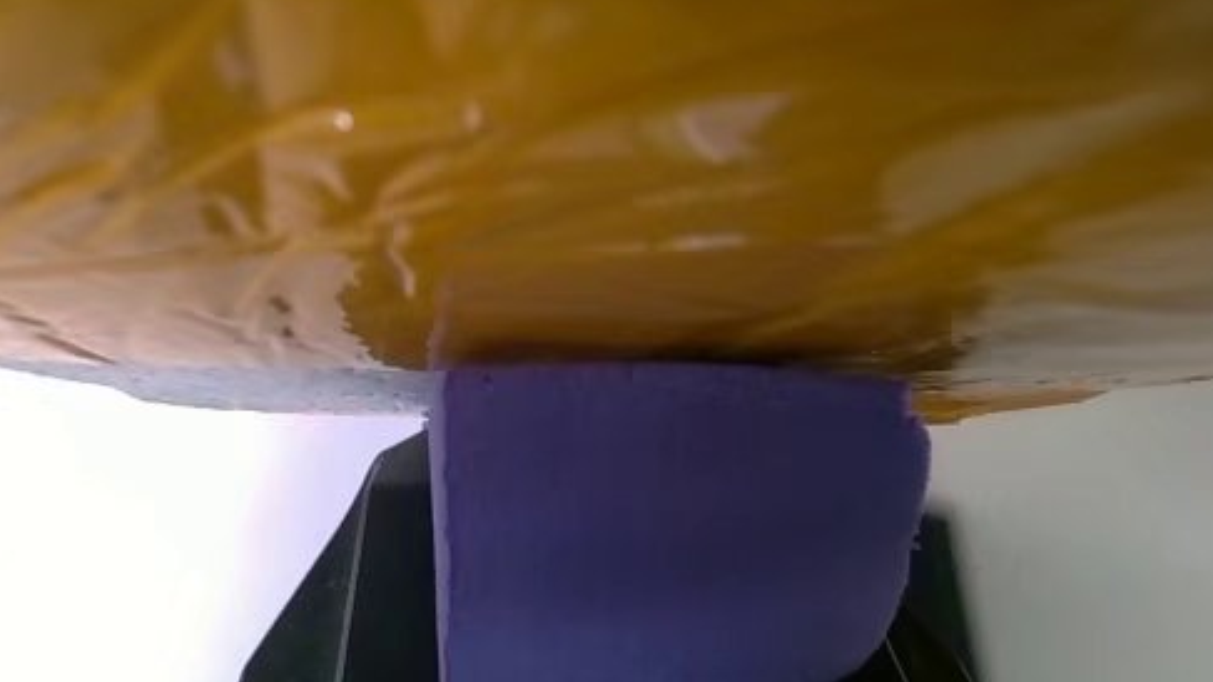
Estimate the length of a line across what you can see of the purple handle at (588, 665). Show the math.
Actual size: about 2.7 cm
Edges: (439, 665), (860, 665)
Apparent size = 860 - 439 = 421 px
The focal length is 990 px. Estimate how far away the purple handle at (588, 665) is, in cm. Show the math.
Distance from the camera = focal length * actual size / apparent size = 990 * 2.7 / 421 = 6.3 cm
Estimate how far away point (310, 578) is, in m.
0.069
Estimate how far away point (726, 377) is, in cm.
5.7
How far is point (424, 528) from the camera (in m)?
0.071
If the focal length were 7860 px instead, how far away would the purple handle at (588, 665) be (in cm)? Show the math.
Distance from the camera = focal length * actual size / apparent size = 7860 * 2.7 / 421 = 50.4 cm
